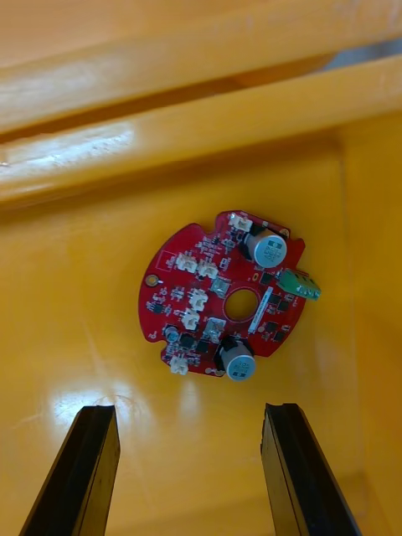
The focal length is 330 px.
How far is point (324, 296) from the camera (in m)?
0.183
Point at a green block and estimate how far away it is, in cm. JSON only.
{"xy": [291, 281], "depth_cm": 16.5}
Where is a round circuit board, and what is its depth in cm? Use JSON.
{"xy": [188, 293], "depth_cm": 16.4}
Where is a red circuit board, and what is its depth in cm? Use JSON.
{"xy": [173, 291], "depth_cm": 16.2}
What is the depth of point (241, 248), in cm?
15.9
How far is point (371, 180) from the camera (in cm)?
14.7
